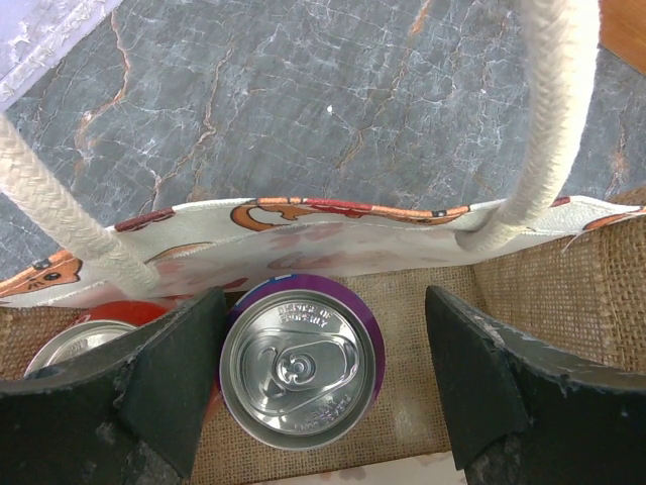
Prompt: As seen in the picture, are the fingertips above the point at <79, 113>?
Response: no

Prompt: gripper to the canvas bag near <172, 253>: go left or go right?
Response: left

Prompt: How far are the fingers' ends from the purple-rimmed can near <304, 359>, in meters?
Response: 0.026

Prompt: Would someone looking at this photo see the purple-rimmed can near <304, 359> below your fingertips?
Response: yes

